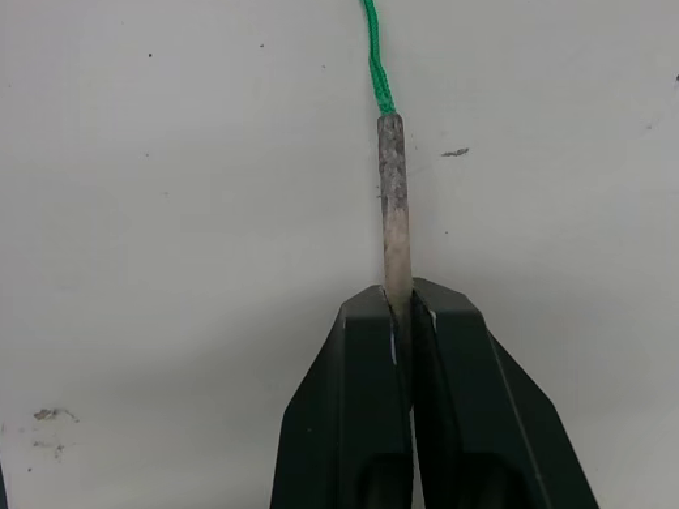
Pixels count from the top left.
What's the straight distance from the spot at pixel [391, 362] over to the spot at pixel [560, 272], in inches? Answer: 2 in
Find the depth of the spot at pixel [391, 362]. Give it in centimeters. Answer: 7 cm
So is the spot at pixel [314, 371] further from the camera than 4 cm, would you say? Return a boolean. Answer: True
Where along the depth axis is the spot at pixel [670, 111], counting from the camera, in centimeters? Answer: 11 cm
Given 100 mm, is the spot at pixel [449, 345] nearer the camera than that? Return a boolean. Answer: True
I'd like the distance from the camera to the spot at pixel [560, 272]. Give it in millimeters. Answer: 101 mm
